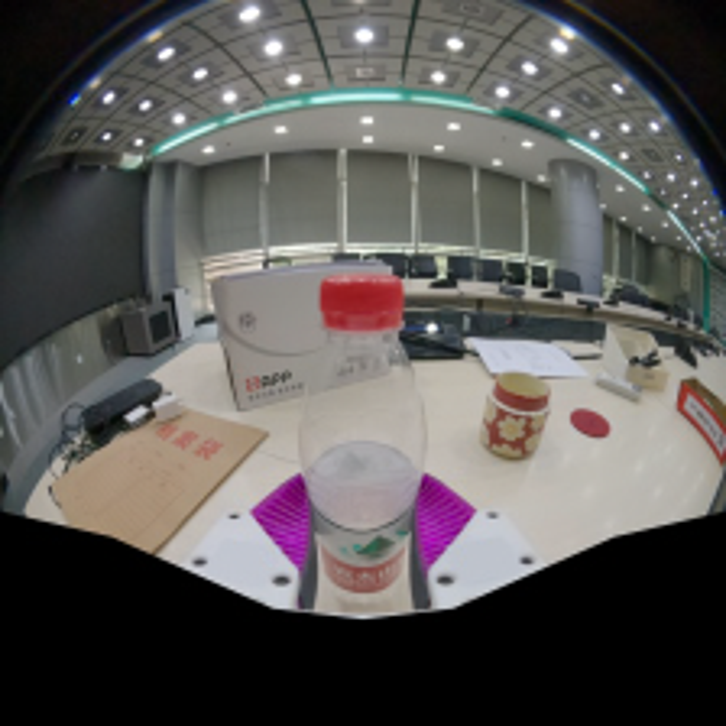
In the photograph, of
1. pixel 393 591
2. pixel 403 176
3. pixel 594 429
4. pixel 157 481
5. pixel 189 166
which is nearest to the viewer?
pixel 393 591

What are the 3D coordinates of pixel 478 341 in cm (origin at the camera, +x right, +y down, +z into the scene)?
(30.3, -5.2, 71.6)

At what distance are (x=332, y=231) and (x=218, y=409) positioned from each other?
193.49 inches

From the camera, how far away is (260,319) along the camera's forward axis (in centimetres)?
41.4

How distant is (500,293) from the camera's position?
180.3 cm

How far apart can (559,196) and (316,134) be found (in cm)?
410.0

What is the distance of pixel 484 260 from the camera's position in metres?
4.988

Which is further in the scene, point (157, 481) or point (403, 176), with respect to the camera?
point (403, 176)

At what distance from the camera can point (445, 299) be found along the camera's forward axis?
1.739m

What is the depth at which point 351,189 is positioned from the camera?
175.16 inches

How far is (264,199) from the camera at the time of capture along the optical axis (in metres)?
4.250

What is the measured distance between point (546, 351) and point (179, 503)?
84.9cm

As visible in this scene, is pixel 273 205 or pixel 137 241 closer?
pixel 137 241

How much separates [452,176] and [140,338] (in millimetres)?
6042

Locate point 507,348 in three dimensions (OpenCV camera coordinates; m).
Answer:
(0.372, -0.034, 0.675)

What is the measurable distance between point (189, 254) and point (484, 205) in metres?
5.721

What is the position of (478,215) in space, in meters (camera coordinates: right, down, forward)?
(2.316, -2.985, 4.904)

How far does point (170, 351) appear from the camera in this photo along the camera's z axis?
10.672 ft

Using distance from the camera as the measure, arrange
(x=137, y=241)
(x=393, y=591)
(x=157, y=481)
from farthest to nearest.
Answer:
1. (x=137, y=241)
2. (x=157, y=481)
3. (x=393, y=591)

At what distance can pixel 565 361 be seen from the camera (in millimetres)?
607

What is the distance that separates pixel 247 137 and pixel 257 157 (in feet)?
3.428

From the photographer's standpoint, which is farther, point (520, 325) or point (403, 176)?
point (403, 176)

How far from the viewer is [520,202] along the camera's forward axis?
191.48 inches
